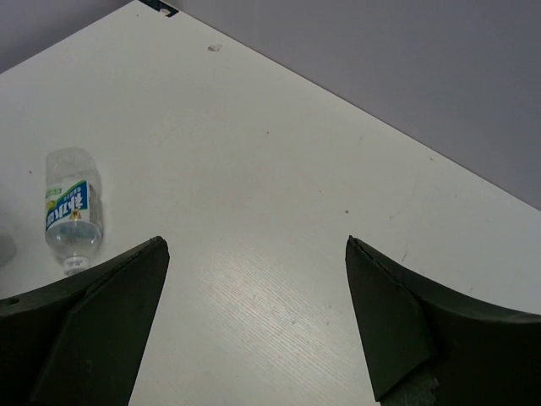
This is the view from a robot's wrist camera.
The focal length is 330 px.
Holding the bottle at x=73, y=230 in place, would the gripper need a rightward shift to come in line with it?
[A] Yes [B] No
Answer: B
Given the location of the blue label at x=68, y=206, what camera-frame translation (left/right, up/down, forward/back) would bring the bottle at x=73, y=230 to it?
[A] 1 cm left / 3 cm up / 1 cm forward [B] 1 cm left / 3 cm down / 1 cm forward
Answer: A
